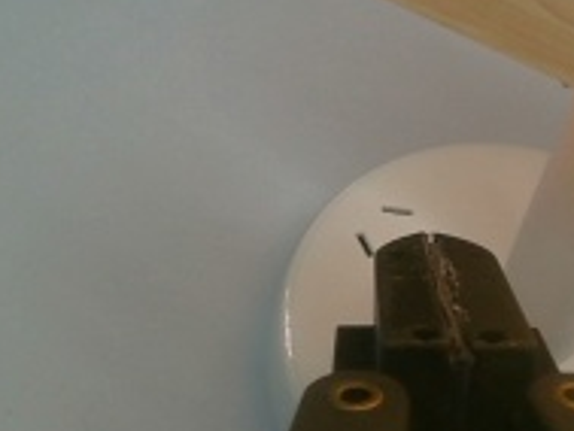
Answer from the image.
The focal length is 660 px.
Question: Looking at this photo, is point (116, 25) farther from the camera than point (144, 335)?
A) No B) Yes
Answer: B

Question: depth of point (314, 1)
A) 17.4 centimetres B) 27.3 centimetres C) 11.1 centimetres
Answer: B

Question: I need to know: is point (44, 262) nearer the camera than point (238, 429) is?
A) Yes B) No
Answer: B

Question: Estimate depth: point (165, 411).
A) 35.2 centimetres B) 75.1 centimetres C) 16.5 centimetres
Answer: C

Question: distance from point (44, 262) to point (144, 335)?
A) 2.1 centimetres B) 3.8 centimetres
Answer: B

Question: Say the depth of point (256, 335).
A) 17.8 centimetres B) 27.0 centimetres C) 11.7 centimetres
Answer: A

